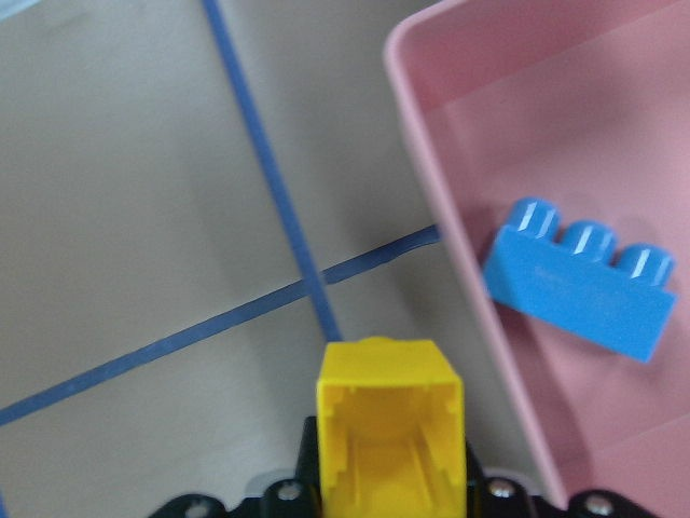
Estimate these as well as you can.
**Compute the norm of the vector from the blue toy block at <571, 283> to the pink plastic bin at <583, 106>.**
It comes to 4.3 inches.

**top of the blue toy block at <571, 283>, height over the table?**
Its top is 1.4 inches up.

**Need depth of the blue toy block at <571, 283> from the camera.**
Maybe 10.1 inches.

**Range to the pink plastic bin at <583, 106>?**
About 11.4 inches.

